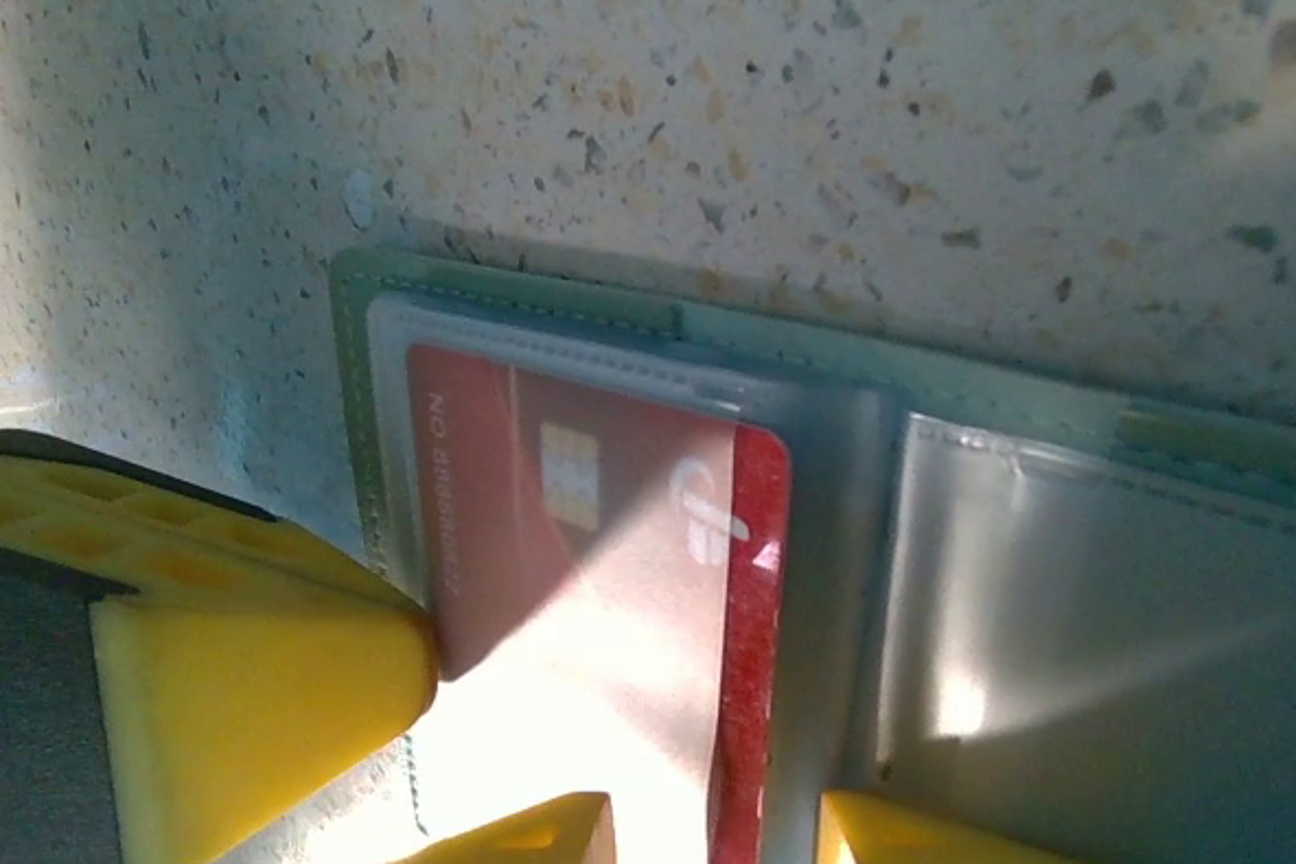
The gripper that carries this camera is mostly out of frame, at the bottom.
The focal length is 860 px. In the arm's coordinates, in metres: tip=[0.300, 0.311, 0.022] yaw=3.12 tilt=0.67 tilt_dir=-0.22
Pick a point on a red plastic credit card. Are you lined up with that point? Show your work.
Red plastic credit card: at (594, 552)
Spot straight below the gripper: (732, 820)
Offset right in the image ~ -0.018 m
Offset up in the image ~ 0.029 m
Image right, in the arm's axes = (cos(yaw), sin(yaw)) = (cos(3.12), sin(3.12)) = (-1.000, 0.022)
Image up, in the arm's axes = (-sin(yaw), cos(yaw)) = (-0.022, -1.000)
Move = offset right * image right + offset up * image up = -0.018 * (-1.000, 0.022) + 0.029 * (-0.022, -1.000) = (0.017, -0.029) m
Goal = tip + move = (0.300, 0.311) + (0.017, -0.029) = (0.317, 0.282) m
Length of the move = sqrt(0.017**2 + (-0.029)**2) = 0.034 m
Lined up (within 0.02 m)? 0.034 >= 0.02, so no
